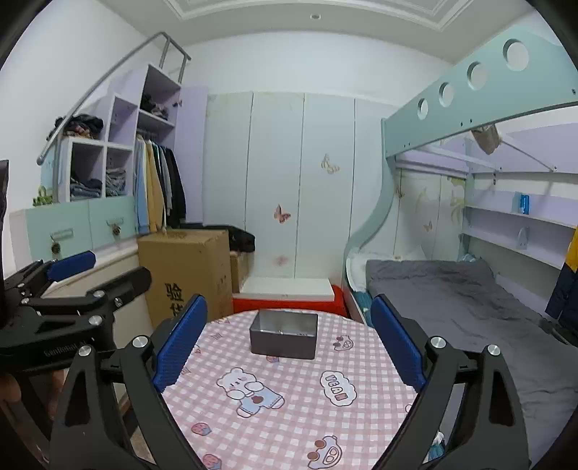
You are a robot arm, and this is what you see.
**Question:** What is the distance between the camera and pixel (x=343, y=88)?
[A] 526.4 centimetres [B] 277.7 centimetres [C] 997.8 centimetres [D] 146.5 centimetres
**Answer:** [D] 146.5 centimetres

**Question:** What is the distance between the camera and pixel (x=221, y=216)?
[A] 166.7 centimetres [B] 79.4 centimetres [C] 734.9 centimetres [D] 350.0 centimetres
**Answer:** [A] 166.7 centimetres

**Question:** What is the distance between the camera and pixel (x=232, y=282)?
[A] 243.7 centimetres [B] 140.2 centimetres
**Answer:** [B] 140.2 centimetres

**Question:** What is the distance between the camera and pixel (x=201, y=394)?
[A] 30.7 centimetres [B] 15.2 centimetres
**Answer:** [A] 30.7 centimetres

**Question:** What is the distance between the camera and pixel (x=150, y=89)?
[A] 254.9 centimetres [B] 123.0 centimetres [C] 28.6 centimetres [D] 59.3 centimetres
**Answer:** [B] 123.0 centimetres

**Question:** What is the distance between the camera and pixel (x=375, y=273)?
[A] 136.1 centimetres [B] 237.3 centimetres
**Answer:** [A] 136.1 centimetres

